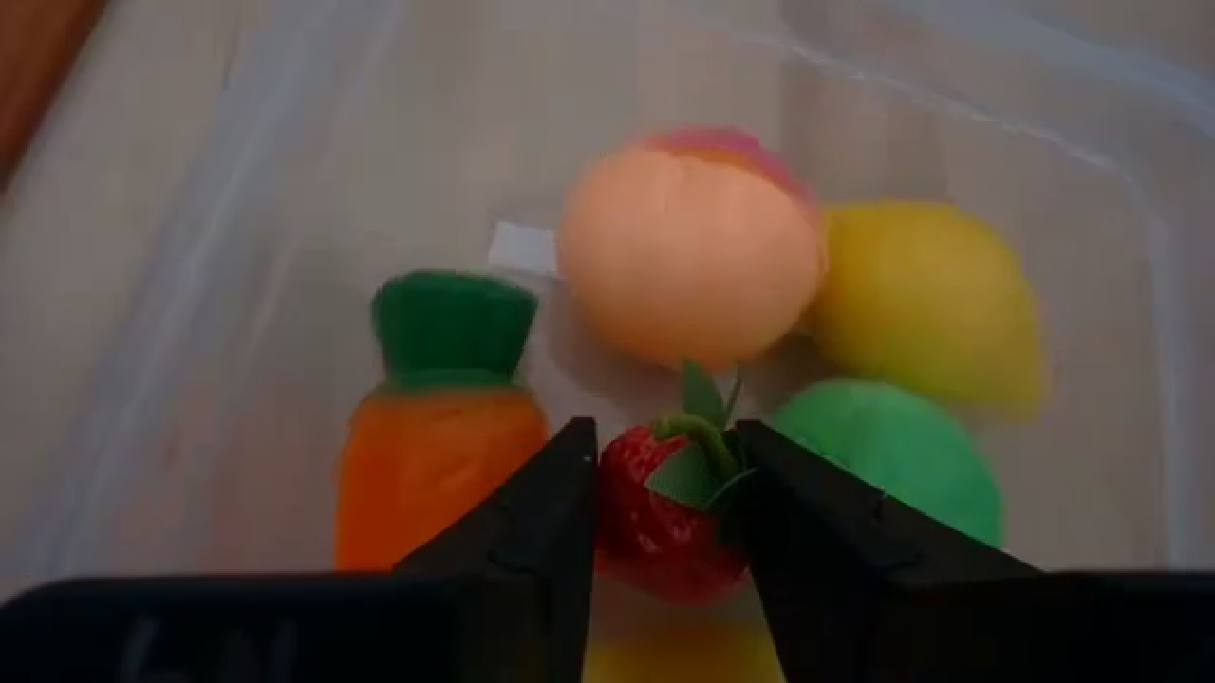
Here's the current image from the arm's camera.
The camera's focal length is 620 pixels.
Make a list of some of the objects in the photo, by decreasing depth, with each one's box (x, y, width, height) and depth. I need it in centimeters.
- clear plastic container: [4, 0, 1211, 590]; 15.7 cm
- yellow toy lemon: [805, 201, 243, 213]; 12.4 cm
- green toy fruit: [773, 379, 231, 169]; 11.2 cm
- orange toy carrot: [336, 271, 211, 298]; 10.1 cm

